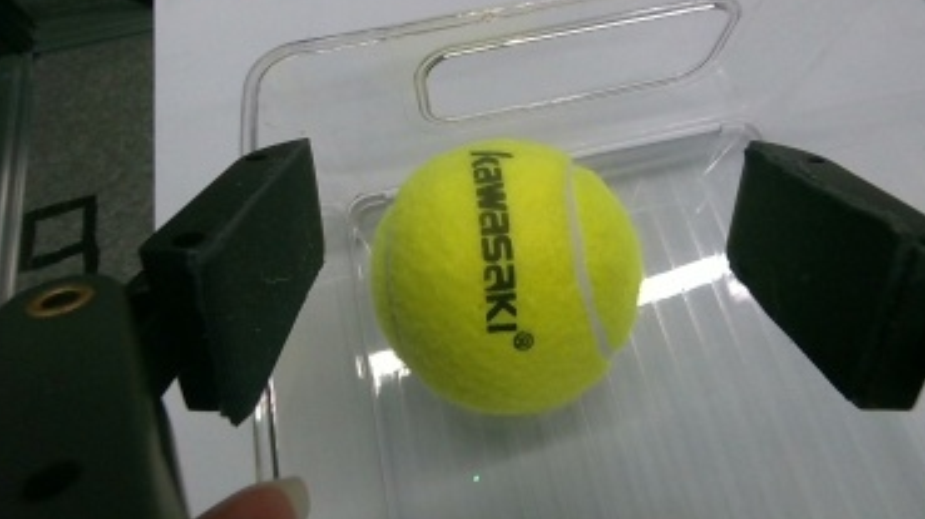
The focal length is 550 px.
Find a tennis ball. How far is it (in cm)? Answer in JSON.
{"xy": [507, 264], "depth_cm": 10.9}
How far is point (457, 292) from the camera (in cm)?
11.1
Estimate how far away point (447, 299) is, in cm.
11.2
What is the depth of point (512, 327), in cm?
11.1
